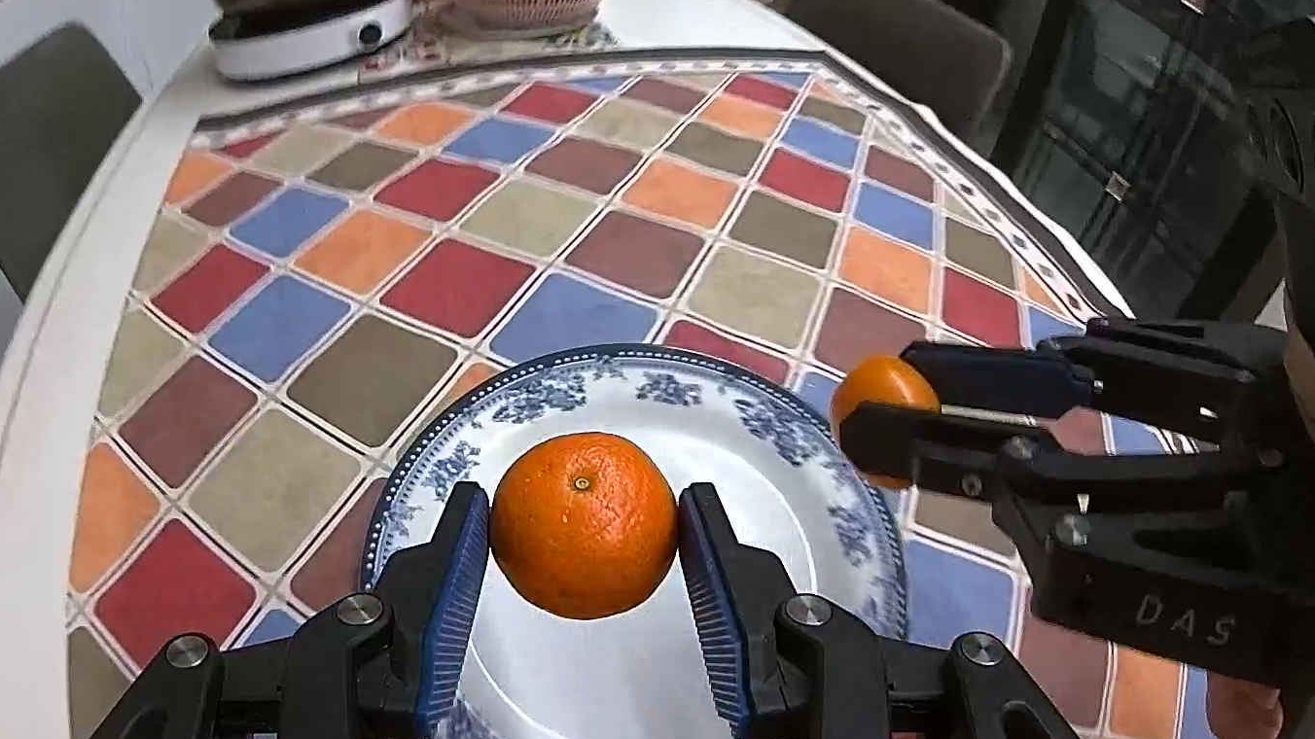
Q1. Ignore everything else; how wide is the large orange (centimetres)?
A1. 3.6 centimetres

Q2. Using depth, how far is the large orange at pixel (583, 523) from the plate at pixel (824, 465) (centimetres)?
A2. 18.3 centimetres

